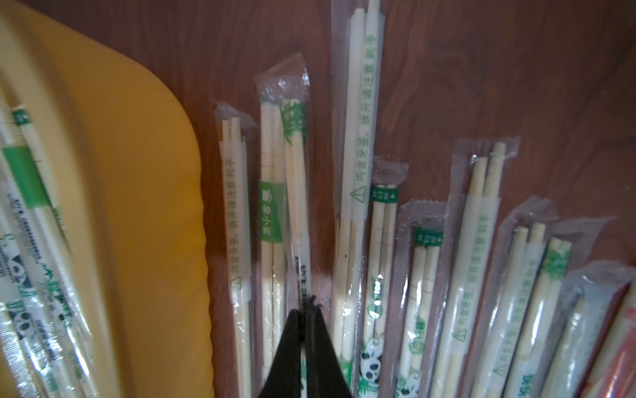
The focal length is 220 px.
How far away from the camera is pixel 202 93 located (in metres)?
0.10

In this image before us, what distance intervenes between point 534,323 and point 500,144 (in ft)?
0.27

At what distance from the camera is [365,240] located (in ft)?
0.34

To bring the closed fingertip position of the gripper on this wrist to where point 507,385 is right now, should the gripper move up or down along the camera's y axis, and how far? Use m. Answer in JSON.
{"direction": "down", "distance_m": 0.039}

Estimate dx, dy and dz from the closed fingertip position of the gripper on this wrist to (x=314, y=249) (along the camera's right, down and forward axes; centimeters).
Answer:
(0.2, -2.7, 1.2)

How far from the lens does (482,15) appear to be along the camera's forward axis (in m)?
0.08

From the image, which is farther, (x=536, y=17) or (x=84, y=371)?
(x=84, y=371)

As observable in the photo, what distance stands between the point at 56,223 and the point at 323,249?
0.13m

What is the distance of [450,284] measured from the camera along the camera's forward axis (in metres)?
0.10

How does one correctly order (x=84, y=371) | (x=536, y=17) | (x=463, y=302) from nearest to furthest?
(x=536, y=17) → (x=463, y=302) → (x=84, y=371)

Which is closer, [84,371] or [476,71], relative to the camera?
[476,71]

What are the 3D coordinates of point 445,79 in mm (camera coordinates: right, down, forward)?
(53, -43, 88)

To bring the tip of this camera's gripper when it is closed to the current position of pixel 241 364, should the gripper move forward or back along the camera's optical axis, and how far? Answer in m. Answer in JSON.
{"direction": "forward", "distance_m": 0.028}

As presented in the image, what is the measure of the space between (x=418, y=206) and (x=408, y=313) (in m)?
0.05

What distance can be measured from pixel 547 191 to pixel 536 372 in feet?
0.28

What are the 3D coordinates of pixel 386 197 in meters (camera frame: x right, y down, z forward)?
(0.033, 0.000, 0.097)

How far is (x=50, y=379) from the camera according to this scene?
0.13m

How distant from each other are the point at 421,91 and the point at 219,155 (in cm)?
8.9

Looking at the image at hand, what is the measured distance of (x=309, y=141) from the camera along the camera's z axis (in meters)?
0.10

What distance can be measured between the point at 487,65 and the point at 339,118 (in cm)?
5.9

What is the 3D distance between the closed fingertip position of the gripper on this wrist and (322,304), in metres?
0.02

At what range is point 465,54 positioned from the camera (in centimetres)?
8.6

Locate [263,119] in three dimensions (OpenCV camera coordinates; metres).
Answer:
(-0.020, -0.031, 0.096)

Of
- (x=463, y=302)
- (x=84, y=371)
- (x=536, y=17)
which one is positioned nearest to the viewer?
(x=536, y=17)

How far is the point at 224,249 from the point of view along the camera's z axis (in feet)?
0.37

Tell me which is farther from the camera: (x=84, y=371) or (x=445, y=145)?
(x=84, y=371)

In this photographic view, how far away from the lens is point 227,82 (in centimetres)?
9.5
